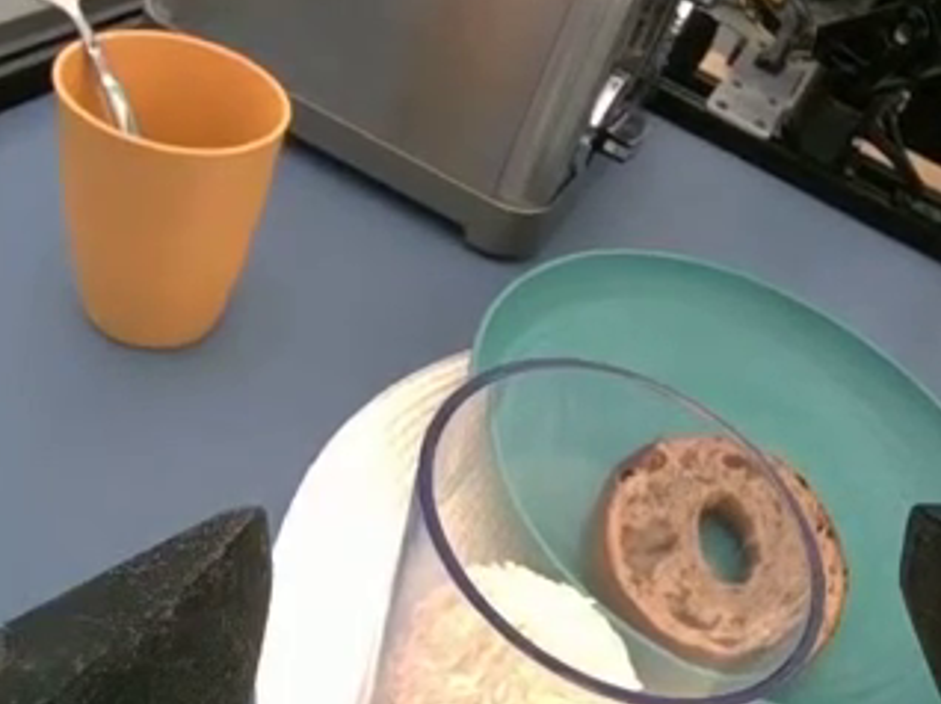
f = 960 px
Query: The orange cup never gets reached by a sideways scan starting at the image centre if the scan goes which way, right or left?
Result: right
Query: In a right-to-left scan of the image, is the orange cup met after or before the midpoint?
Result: after
